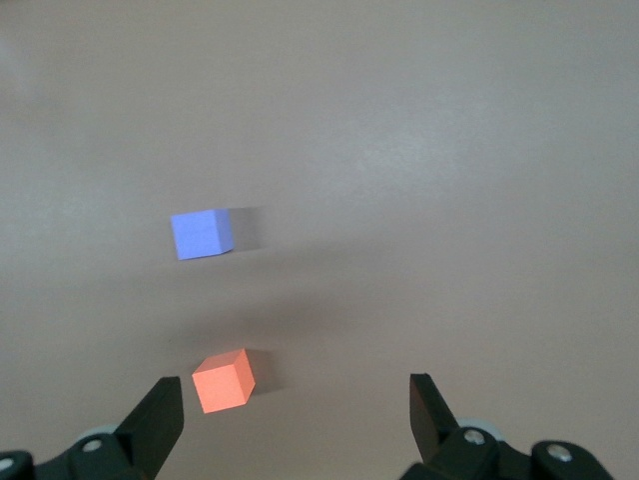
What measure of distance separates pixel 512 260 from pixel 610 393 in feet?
0.823

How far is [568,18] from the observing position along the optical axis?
513 mm

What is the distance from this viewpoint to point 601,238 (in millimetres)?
543

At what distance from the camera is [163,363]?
1.970 ft

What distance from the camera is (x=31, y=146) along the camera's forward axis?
0.573m

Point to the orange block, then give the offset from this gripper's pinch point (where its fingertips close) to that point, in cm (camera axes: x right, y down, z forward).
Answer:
(223,379), offset (-12.6, 13.1, 37.0)

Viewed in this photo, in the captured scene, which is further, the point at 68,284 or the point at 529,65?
the point at 68,284

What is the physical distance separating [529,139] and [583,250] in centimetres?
17.7

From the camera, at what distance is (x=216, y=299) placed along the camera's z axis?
585mm

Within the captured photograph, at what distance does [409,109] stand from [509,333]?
35.6 cm

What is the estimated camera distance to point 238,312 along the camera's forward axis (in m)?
0.585

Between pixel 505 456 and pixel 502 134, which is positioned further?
pixel 502 134

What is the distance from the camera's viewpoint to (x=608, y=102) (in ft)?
1.713

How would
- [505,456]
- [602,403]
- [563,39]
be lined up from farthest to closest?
[602,403] → [563,39] → [505,456]

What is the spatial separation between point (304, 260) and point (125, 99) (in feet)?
1.149

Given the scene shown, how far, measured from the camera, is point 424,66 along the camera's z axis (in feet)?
1.740

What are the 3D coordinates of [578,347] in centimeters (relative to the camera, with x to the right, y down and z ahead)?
(37.7, 15.6, 56.3)

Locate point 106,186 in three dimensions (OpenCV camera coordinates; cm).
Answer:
(-32.2, -8.2, 57.4)
